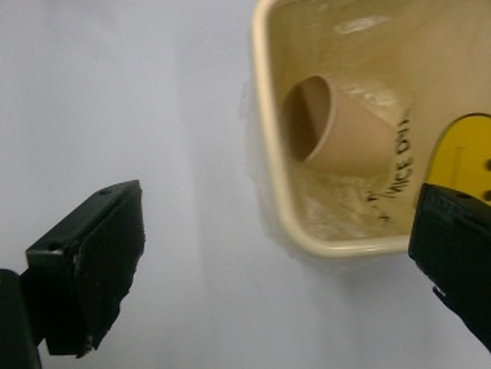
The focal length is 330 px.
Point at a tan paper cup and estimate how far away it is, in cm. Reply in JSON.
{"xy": [339, 137], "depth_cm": 24.0}
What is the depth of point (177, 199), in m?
0.320
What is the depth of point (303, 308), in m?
0.308
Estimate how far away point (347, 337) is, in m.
0.305
